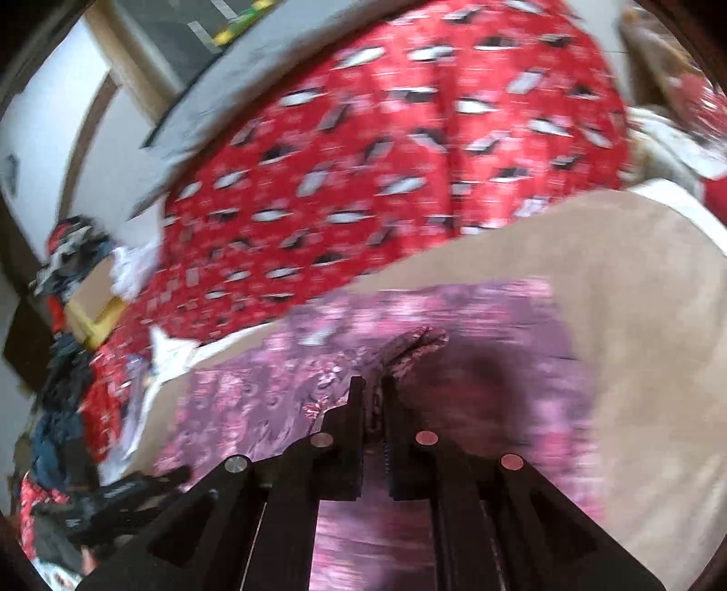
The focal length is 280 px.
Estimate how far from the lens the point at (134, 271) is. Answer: roughly 506 millimetres
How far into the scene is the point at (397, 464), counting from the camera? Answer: roughly 73 millimetres
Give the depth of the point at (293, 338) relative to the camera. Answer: roughly 296 millimetres
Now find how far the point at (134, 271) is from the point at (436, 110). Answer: roughly 717 millimetres
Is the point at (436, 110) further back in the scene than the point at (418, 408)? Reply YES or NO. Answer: YES
